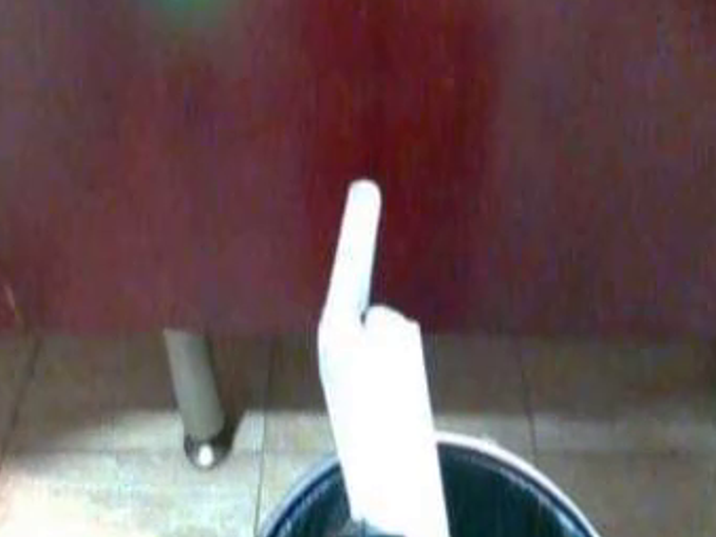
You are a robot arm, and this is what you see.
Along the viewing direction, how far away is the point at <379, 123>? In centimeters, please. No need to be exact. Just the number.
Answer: 48
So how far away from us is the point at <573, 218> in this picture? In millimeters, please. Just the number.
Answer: 528
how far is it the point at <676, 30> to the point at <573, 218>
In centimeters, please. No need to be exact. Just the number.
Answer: 12
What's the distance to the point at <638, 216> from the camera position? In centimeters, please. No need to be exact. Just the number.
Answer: 53
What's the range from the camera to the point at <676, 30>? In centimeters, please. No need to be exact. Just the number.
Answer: 45
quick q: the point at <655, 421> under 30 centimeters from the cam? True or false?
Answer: False.
